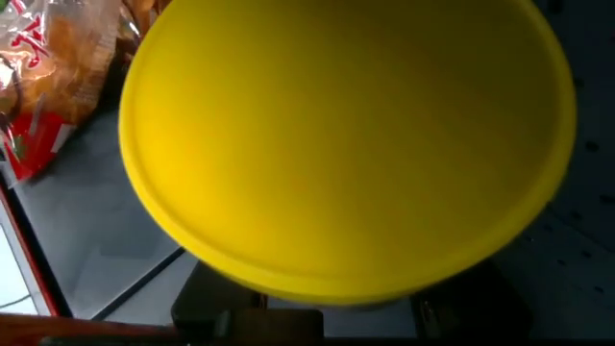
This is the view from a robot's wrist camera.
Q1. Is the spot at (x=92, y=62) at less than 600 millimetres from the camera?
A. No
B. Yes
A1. B

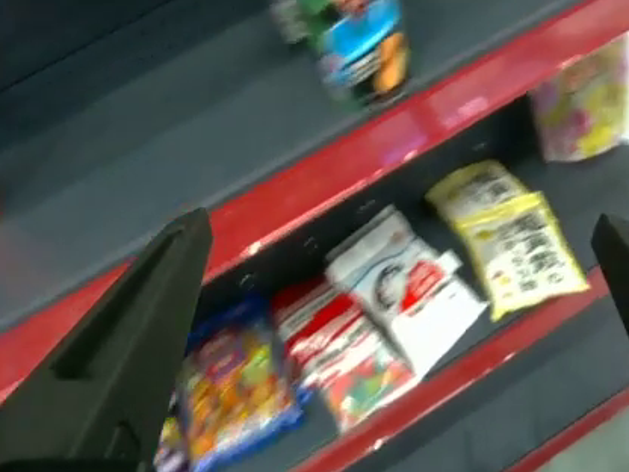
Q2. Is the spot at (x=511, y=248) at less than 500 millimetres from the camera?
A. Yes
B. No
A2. B

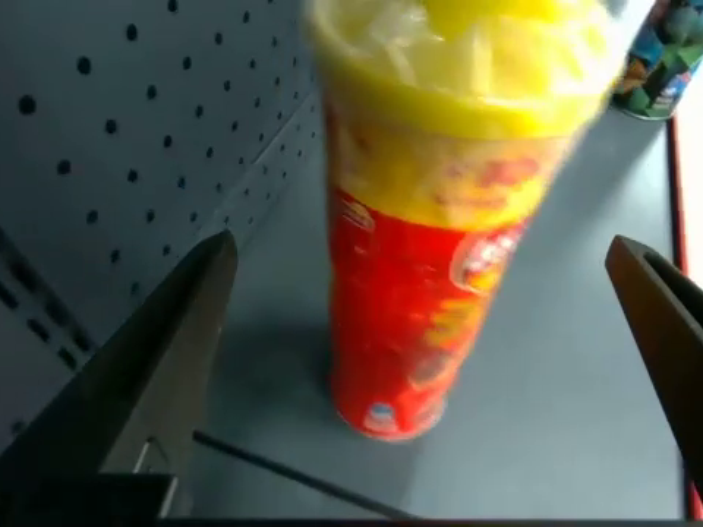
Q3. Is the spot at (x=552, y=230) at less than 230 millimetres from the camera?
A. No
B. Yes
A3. A

